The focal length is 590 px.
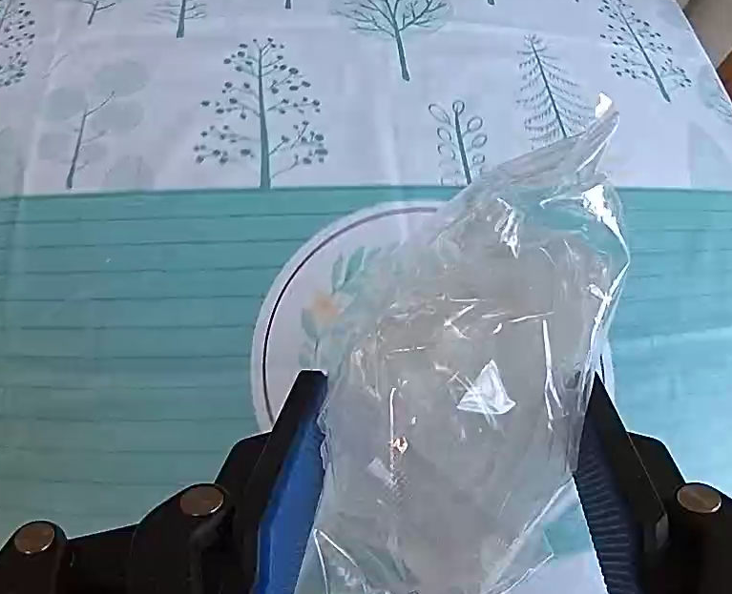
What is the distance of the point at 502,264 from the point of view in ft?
0.306

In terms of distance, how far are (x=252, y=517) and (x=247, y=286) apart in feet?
0.820

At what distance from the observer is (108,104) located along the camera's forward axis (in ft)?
1.166

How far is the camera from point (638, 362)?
1.081 ft

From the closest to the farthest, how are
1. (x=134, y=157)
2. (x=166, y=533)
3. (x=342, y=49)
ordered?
(x=166, y=533) → (x=134, y=157) → (x=342, y=49)

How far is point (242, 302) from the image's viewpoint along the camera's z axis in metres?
0.317

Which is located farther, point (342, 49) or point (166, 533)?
point (342, 49)

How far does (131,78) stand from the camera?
36.5cm

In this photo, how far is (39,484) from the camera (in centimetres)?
26.5

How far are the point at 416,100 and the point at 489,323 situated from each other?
0.325 metres

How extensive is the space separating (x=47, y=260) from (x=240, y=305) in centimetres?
12.4

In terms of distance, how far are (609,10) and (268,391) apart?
44.3cm

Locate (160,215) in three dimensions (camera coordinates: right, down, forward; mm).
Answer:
(-123, -46, 331)

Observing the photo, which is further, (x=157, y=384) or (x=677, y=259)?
(x=677, y=259)

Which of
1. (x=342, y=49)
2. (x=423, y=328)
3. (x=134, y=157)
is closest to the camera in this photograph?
(x=423, y=328)

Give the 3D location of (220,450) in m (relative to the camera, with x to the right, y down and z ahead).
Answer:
(-0.075, 0.078, 0.286)

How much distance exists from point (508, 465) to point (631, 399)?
0.264 meters

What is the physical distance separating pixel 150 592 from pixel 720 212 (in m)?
0.447

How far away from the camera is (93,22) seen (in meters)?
0.382

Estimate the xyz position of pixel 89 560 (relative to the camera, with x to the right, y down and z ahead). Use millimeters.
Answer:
(-41, 38, 72)

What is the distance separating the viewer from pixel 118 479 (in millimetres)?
273

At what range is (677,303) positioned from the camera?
0.348 meters
